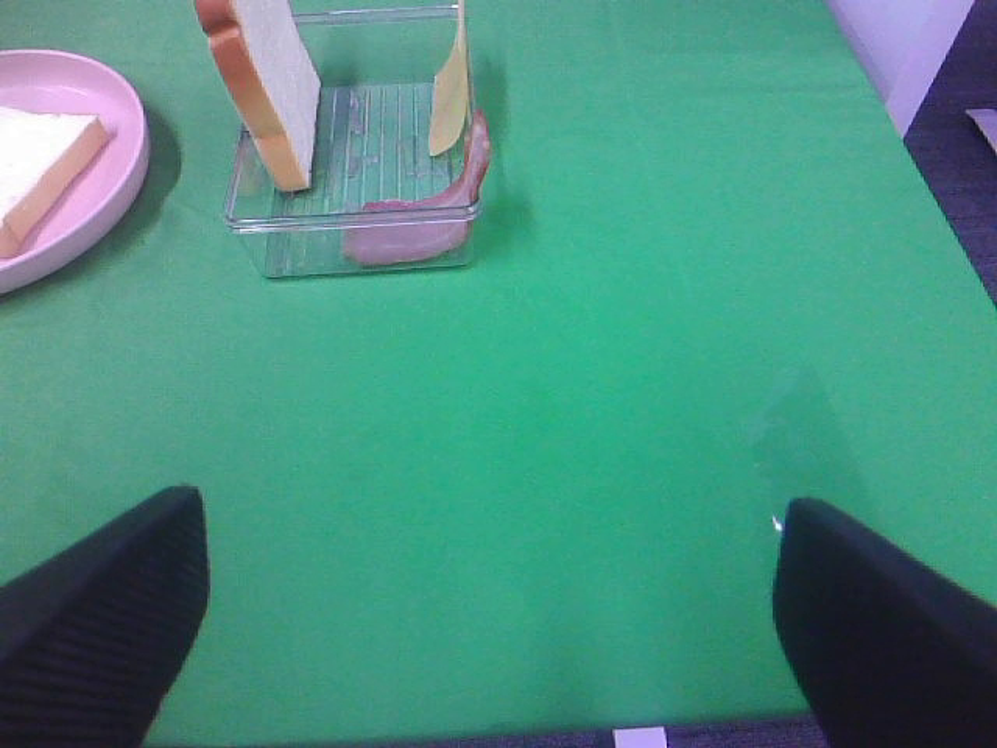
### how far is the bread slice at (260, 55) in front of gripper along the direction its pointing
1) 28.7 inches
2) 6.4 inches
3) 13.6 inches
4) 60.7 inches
3)

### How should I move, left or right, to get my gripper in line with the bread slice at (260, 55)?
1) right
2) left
2)

